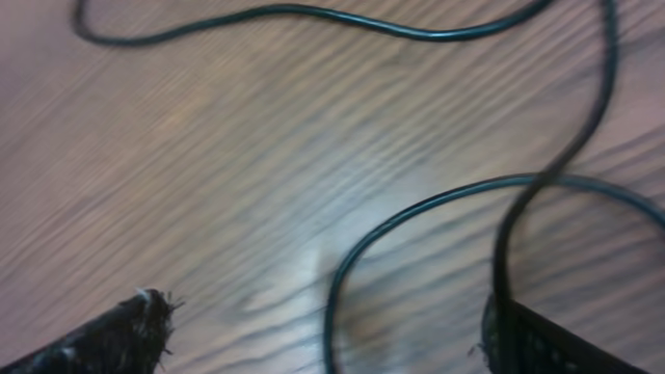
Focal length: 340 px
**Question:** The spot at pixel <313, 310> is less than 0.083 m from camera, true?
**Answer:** no

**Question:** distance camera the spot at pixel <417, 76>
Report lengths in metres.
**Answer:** Somewhere near 0.172 m.

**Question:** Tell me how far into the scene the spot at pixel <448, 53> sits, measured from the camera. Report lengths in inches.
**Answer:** Roughly 6.7 in.

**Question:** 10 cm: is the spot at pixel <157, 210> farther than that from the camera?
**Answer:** yes

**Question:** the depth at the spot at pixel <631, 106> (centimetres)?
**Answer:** Close to 14.0 cm.

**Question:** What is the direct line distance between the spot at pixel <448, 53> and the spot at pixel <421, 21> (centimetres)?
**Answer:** Best guess: 2.4 cm.

